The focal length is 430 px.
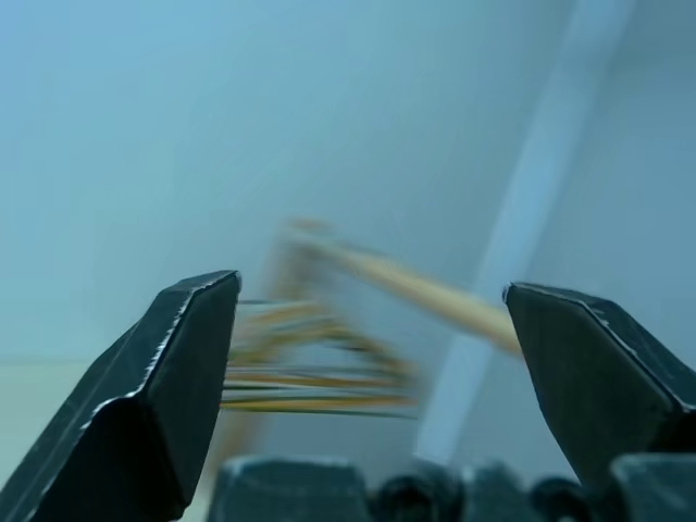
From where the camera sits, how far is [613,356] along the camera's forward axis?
0.220 feet

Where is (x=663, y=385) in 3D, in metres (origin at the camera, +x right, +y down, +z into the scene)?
(0.045, 0.018, 0.060)

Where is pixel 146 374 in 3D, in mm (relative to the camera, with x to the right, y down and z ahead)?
(-27, 16, 60)

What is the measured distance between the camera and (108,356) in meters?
0.065

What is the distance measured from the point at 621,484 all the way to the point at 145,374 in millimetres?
62

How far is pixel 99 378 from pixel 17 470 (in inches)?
0.54

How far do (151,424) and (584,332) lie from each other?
71mm

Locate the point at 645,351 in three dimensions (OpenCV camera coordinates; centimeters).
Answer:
(4.6, 1.4, 6.5)

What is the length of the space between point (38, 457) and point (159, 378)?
0.017 meters

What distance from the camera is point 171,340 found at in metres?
0.065

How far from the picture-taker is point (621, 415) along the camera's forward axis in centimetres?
6.6

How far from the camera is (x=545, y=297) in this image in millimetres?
88

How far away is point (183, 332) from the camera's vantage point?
6.8 cm

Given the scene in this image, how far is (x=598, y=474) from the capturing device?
0.071 m

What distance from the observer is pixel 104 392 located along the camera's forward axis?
0.188ft

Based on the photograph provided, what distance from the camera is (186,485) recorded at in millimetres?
67
